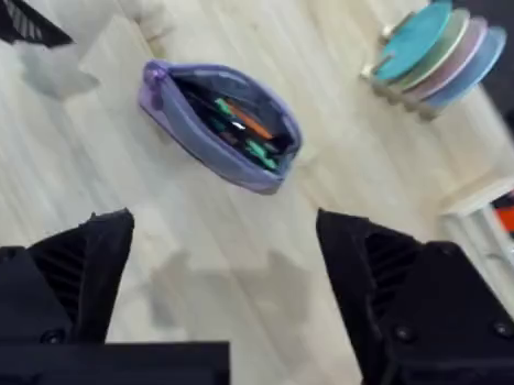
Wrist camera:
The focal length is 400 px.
Query: How much jaw opening does the bag at (225, 117) require? Answer in cm. Number only.
Result: 11.1
Query: Quick question, how long is the bag at (225, 117)? Answer in cm. Number only.
Result: 21.4
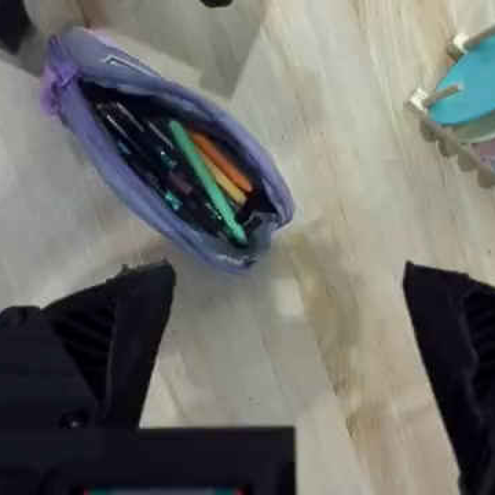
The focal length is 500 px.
Query: How much jaw opening does the soft lavender fabric pouch at (84, 59) require? Answer in cm. Number only.
Result: 8.7
Query: Quick question, how long is the soft lavender fabric pouch at (84, 59)? Answer in cm. Number only.
Result: 19.9
